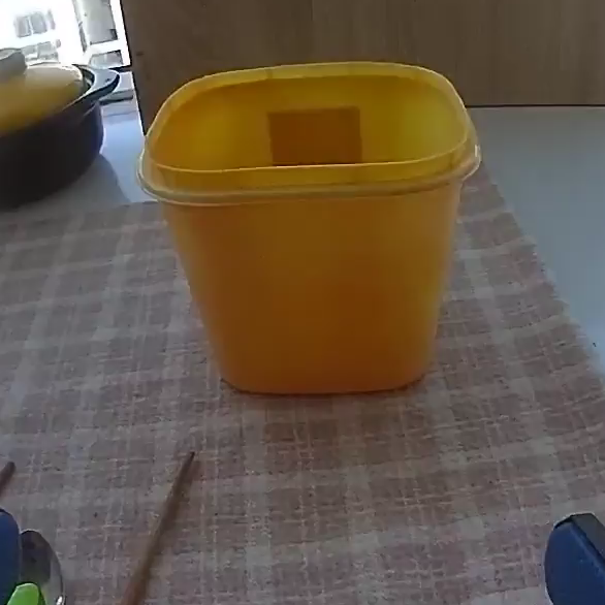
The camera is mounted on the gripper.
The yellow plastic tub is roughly 11.9 cm across.
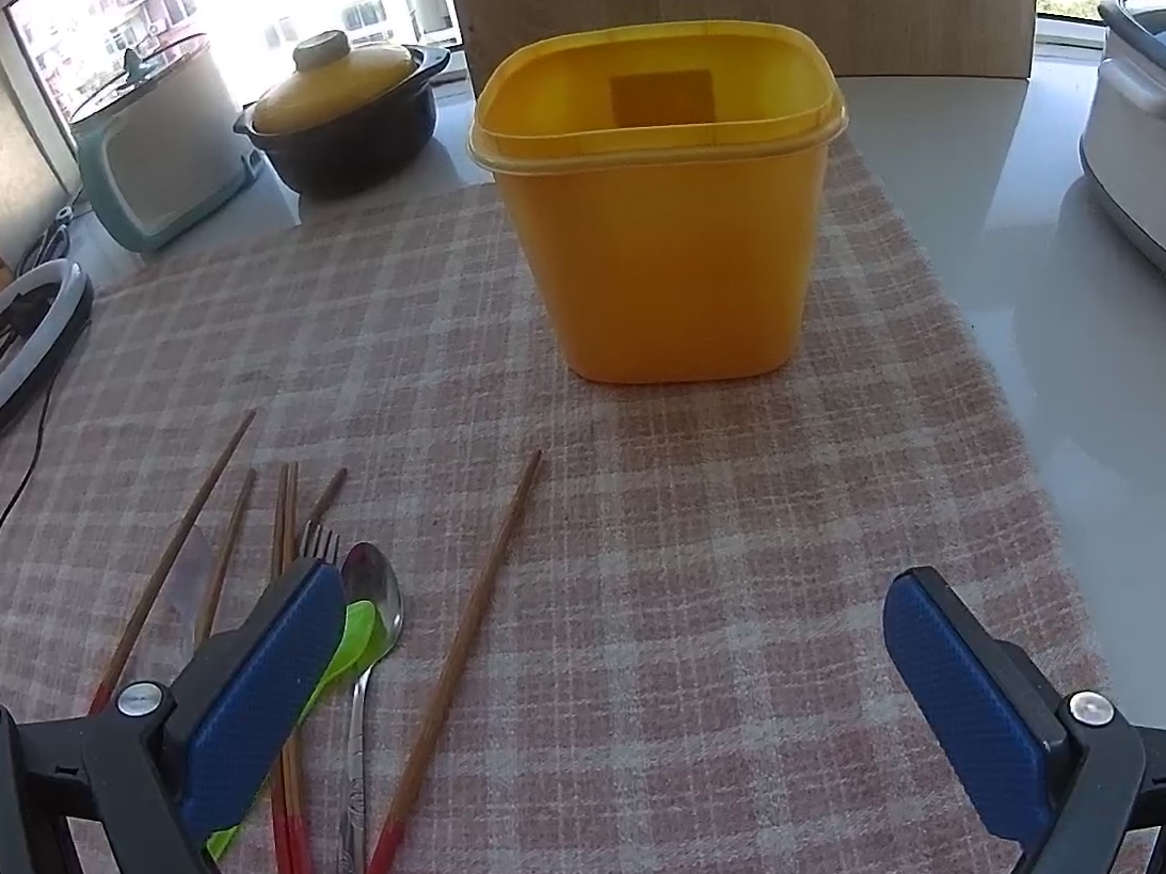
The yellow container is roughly 12.0 cm across.
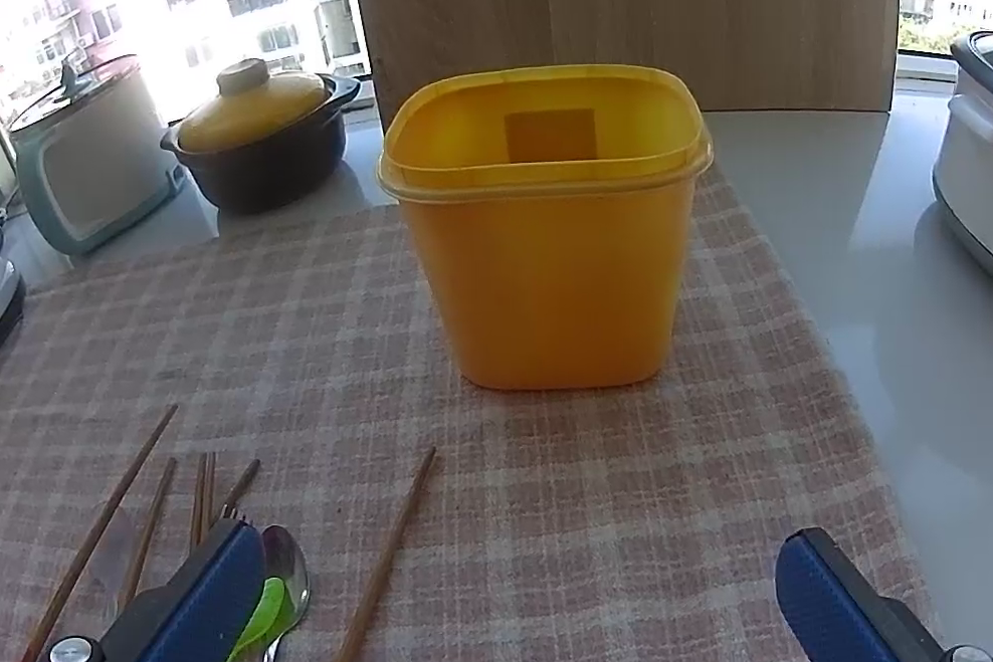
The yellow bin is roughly 12.0 cm across.
